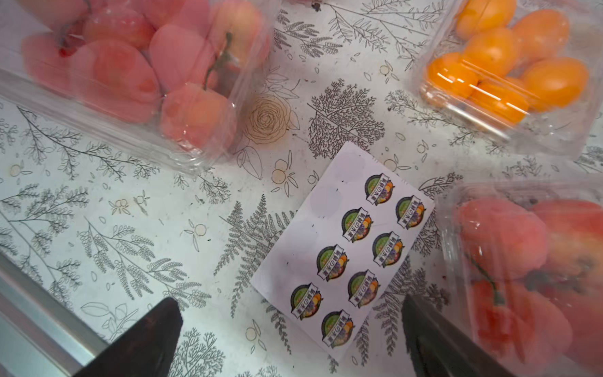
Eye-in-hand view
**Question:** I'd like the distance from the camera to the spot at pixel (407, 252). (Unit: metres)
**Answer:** About 0.161 m.

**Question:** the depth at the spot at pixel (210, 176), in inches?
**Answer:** Its depth is about 6.7 in.

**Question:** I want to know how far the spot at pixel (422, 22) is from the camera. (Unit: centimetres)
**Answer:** Around 19.0 cm.

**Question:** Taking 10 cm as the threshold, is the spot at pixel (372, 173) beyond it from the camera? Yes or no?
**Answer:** yes

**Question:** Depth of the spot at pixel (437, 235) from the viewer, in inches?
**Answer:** Approximately 6.4 in.

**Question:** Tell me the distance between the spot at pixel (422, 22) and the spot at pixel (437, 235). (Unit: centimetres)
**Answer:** Just about 15.9 cm.

